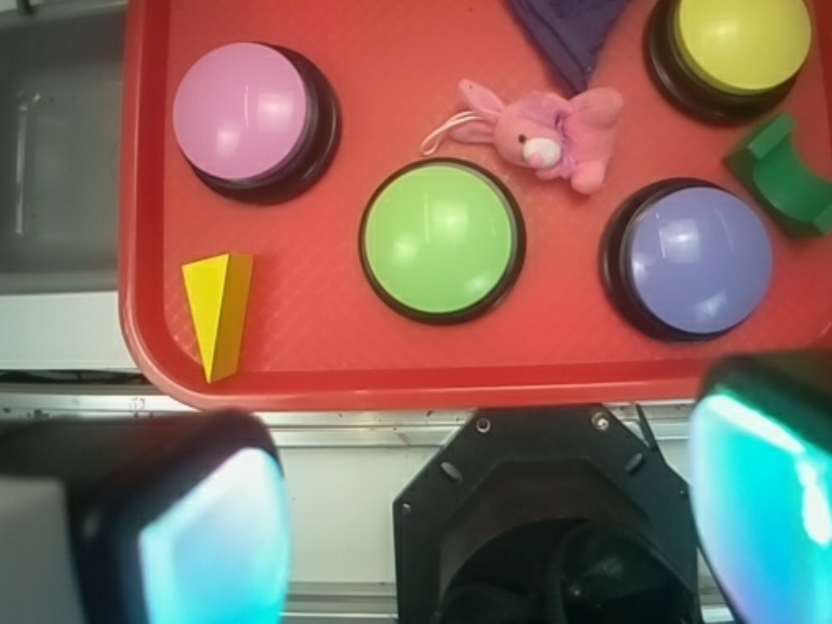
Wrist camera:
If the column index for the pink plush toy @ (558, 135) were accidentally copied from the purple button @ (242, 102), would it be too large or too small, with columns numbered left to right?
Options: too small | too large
too small
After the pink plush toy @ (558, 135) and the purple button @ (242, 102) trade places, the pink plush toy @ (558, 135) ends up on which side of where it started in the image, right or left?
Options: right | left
left
